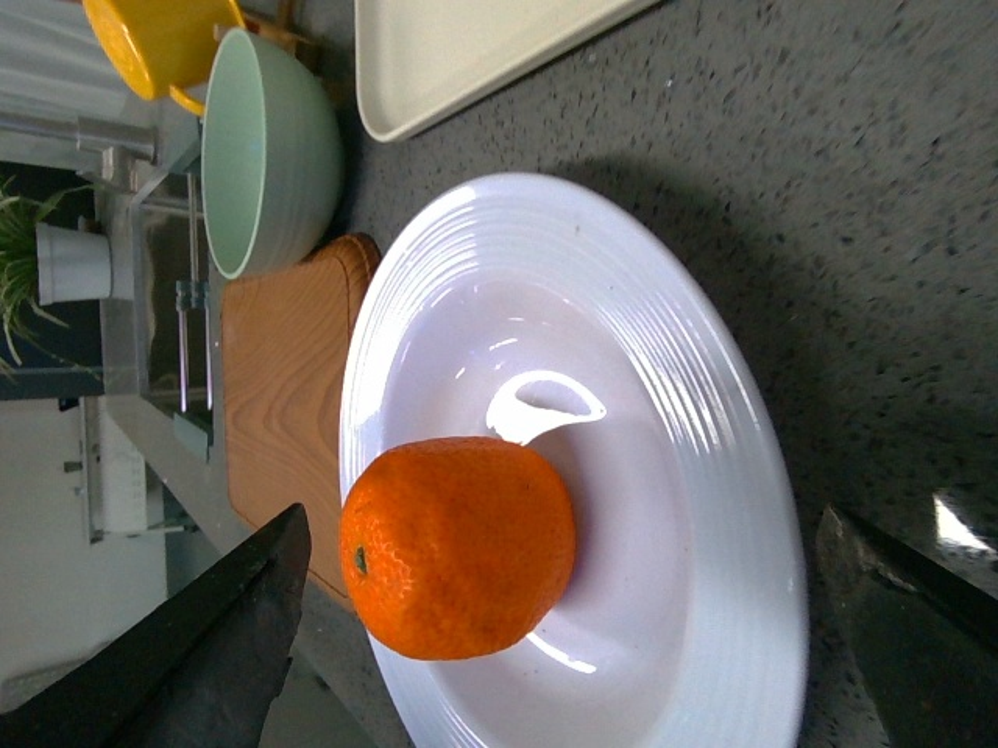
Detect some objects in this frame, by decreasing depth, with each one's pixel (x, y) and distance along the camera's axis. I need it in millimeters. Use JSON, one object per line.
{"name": "green potted plant", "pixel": [35, 271], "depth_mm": 1203}
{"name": "brown wooden cutting board", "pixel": [286, 334], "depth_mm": 415}
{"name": "yellow mug", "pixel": [158, 49], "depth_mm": 358}
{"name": "light green bowl", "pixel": [272, 150], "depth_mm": 299}
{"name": "white tray", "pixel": [420, 63], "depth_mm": 274}
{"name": "white plate", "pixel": [451, 214], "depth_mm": 205}

